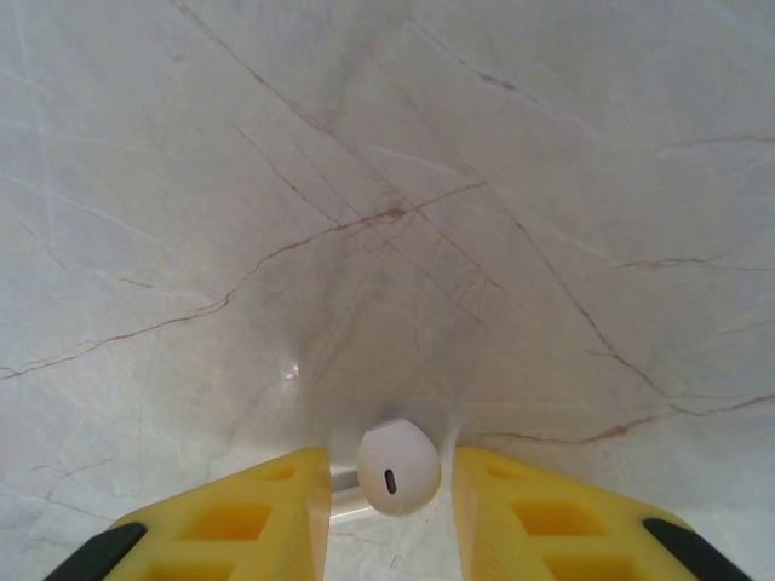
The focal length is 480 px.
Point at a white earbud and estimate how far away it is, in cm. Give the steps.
Position in the image: (396, 466)
Opposite edges: (377, 425), (388, 514)
Size in the image = sqrt((388 - 377)^2 + (514 - 425)^2) = 90 px
Actual size ≈ 1.6 cm
Depth = focal length * actual size / size in the image = 480 * 1.6 / 90 = 8.5 cm
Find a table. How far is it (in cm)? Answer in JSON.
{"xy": [363, 182], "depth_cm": 7.4}
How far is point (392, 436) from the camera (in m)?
0.088
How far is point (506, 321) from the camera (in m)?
0.078
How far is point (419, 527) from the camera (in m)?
0.101
